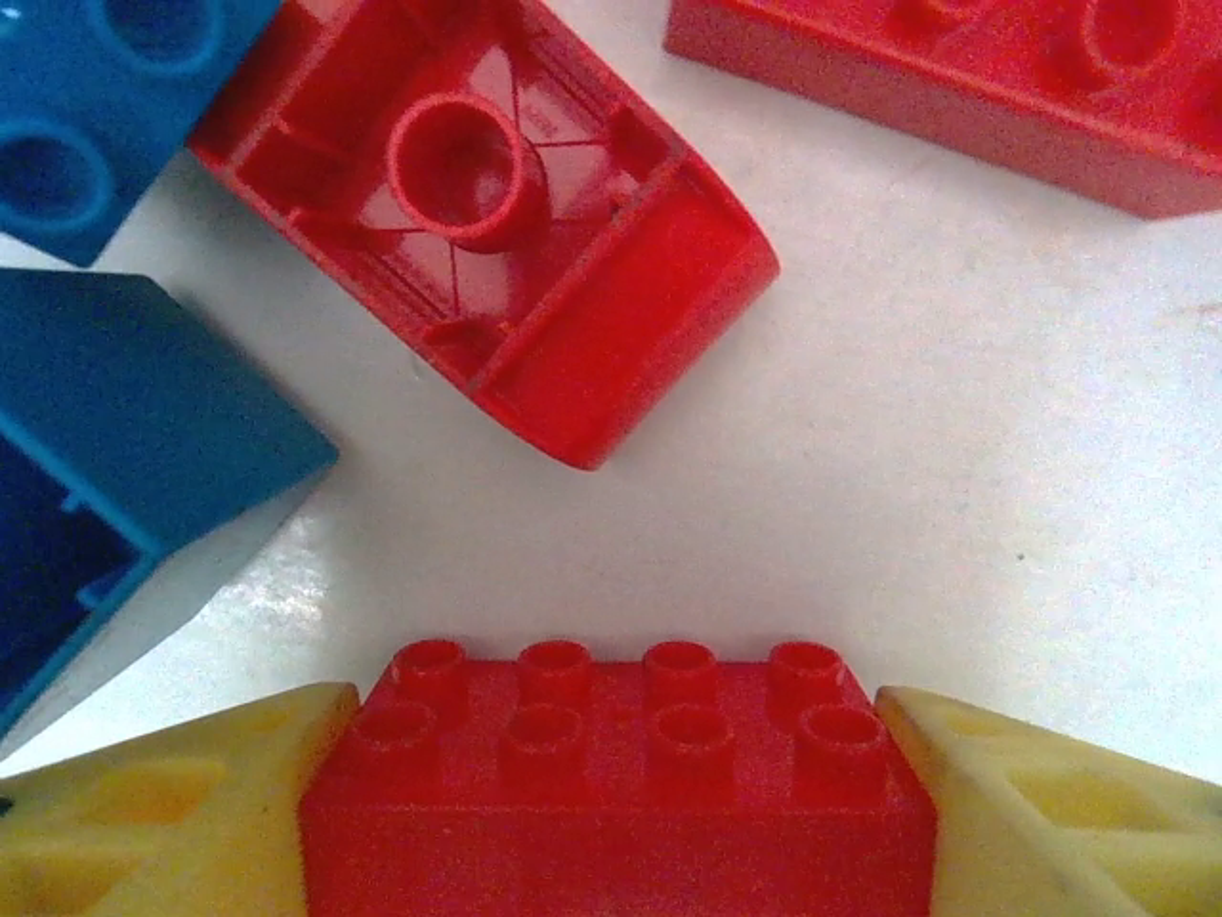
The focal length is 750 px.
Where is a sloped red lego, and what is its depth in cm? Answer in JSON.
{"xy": [447, 151], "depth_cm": 7.8}
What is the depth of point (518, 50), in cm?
7.9
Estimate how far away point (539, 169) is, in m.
0.08
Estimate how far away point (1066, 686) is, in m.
0.10
